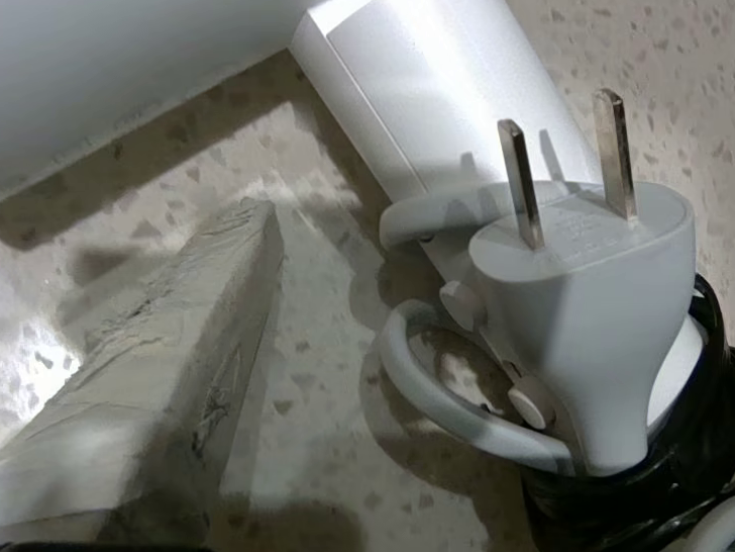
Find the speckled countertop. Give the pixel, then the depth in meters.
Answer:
(734,61), 0.194 meters

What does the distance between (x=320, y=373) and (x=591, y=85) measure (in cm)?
11.0

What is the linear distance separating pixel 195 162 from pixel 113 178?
1.7cm

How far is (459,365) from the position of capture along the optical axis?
16.3cm

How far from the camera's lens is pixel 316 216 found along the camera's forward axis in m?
0.159

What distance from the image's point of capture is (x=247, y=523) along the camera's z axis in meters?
0.150

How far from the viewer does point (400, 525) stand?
0.520 feet

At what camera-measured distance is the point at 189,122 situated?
6.04 inches

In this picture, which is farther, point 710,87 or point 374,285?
point 710,87

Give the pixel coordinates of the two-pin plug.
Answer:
(584, 313)

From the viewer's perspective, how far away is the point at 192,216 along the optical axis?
0.499 ft

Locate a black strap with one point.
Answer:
(685, 473)

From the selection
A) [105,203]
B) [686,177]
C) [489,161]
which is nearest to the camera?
[489,161]

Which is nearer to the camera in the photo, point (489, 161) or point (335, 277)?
point (489, 161)

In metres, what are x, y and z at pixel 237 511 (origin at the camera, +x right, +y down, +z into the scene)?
(-0.028, 0.052, 0.149)

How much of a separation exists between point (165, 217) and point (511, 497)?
0.109m

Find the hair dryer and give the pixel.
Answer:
[26,29]

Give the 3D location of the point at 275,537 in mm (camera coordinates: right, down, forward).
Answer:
(-20, 59, 151)

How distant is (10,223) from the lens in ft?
0.470

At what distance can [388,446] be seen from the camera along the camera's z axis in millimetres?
159

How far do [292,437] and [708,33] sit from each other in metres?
0.174
